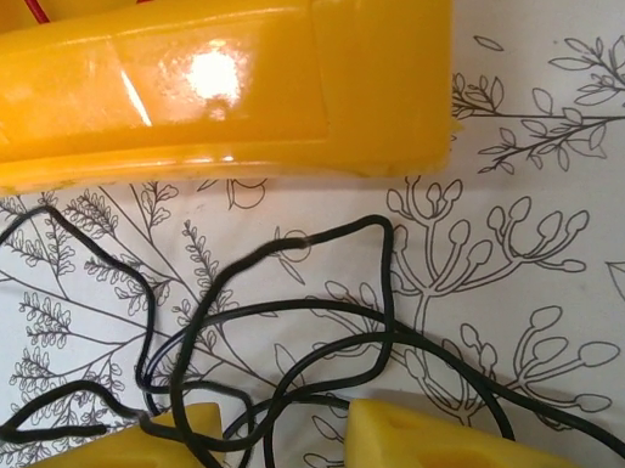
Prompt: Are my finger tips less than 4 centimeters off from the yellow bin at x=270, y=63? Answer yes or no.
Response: no

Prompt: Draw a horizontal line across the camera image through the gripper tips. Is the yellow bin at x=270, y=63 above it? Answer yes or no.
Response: yes

